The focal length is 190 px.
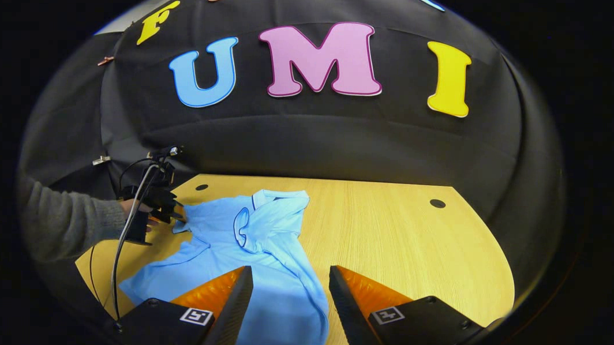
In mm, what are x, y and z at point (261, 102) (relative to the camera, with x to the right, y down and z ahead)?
(-137, -249, 527)

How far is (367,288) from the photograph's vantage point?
9.9cm

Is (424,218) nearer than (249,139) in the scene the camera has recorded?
Yes

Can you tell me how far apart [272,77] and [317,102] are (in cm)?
15.9

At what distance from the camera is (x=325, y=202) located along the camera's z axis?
51.0cm

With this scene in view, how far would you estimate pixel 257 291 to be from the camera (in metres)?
0.24

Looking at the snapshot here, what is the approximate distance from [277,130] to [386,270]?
53.0cm

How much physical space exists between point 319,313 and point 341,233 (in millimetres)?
206

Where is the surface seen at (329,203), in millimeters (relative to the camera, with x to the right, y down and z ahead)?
(63, 98, 505)

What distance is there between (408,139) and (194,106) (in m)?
0.74

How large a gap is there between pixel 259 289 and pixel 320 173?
0.48 meters

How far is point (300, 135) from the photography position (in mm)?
584

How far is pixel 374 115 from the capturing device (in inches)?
19.95

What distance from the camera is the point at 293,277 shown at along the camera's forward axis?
0.27 metres

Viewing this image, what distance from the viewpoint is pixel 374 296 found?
0.09m

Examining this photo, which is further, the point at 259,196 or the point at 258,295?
the point at 259,196

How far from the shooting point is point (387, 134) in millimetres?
534

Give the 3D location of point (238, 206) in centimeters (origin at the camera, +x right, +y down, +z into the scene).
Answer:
(-20.2, 11.3, 50.8)

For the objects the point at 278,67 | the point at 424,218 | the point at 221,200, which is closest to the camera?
the point at 424,218

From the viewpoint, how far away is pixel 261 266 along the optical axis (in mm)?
293

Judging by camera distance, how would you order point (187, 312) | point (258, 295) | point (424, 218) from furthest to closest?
1. point (424, 218)
2. point (258, 295)
3. point (187, 312)

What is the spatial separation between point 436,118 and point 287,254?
1.976 ft

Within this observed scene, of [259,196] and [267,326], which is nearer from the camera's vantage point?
[267,326]
